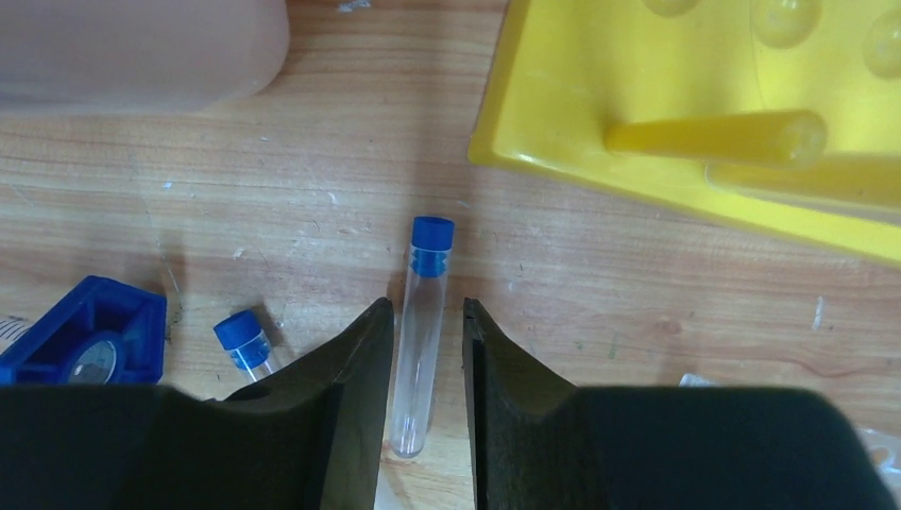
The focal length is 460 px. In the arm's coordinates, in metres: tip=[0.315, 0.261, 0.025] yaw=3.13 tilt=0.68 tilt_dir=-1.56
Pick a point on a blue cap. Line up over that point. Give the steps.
Blue cap: pixel (432, 228)
Where the gripper would land: (428, 312)
Gap right in the picture: about 0.002 m
Gap up in the picture: about 0.028 m
Picture right, in the arm's axes = (cos(yaw), sin(yaw)) = (cos(3.13), sin(3.13)) = (-1.000, 0.012)
Picture up, in the arm's axes = (-sin(yaw), cos(yaw)) = (-0.012, -1.000)
Move = gap right * picture right + gap up * picture up = 0.002 * (-1.000, 0.012) + 0.028 * (-0.012, -1.000) = (-0.002, -0.028) m
Goal = tip + move = (0.315, 0.261) + (-0.002, -0.028) = (0.313, 0.233) m
Distance to move = sqrt((-0.002)^2 + (-0.028)^2) = 0.028 m
Already lined up (within 0.02 m)? 0.028 >= 0.02, so no
